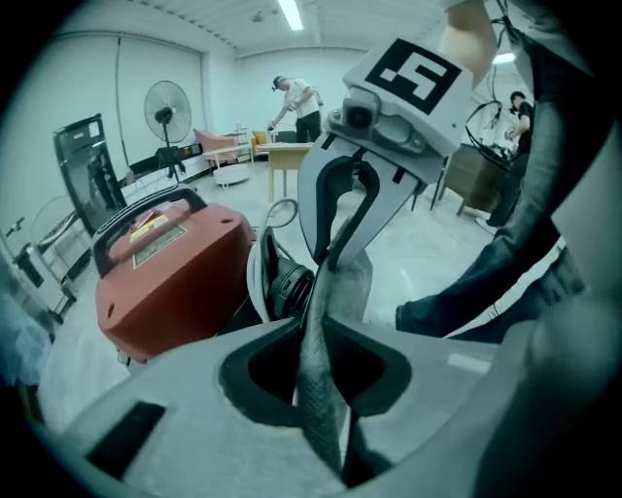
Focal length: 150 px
The distance from the camera to the table at x=287, y=157 minus the distance to the red vacuum at x=180, y=277 comes out to 0.683m.
From the spot at pixel x=222, y=299 to the red vacuum at x=180, y=277 it is 0.040m.
The distance between the lens and the pale floor at x=428, y=244 is 0.809m.
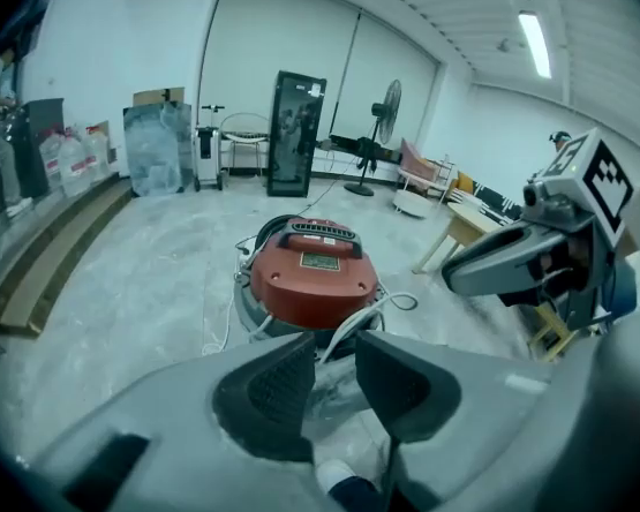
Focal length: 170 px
The distance from the camera to the spot at pixel x=256, y=106 minus the distance to the red vacuum cleaner at x=310, y=277 comes out to 1.379m.
From the spot at pixel x=332, y=324 to the red vacuum cleaner at x=310, y=277 it is 0.073m.
The distance between the lens and the spot at pixel x=217, y=331 is 0.550m.
